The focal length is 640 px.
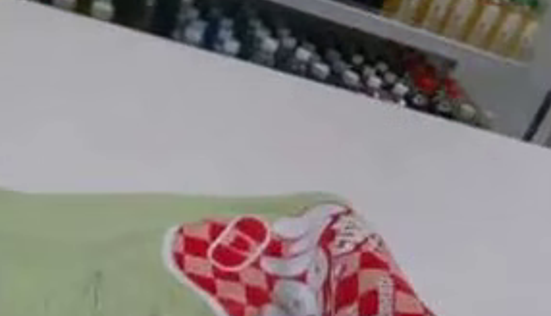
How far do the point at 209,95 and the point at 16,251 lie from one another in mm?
257

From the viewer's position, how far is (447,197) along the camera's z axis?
1.711 ft

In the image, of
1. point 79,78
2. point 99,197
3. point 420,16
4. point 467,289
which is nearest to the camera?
point 99,197

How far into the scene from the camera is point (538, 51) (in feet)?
5.136

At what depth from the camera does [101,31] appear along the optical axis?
21.35 inches

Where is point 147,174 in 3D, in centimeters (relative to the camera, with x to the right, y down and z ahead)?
(-7.5, 1.0, 38.5)

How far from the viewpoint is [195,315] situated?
0.251m

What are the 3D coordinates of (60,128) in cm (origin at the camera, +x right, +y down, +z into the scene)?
(-12.8, -1.7, 39.3)

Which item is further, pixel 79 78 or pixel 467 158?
pixel 467 158

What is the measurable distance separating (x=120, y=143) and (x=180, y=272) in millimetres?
161

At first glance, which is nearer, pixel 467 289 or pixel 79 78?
pixel 467 289

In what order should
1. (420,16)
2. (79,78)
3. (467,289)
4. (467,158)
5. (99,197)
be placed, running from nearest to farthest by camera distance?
(99,197) < (467,289) < (79,78) < (467,158) < (420,16)

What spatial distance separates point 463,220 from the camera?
19.54 inches

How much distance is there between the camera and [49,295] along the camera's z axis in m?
0.249

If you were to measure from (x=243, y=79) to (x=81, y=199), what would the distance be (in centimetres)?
28.2

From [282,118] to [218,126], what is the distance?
3.01 inches

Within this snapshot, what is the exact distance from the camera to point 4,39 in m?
0.464

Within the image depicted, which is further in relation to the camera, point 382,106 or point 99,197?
point 382,106

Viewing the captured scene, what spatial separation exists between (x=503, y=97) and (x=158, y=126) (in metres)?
1.408

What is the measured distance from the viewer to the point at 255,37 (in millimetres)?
1401

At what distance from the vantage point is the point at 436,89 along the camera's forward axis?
1.571 metres

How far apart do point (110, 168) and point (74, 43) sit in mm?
168

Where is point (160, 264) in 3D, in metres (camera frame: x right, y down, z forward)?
(-0.047, 0.045, 0.267)
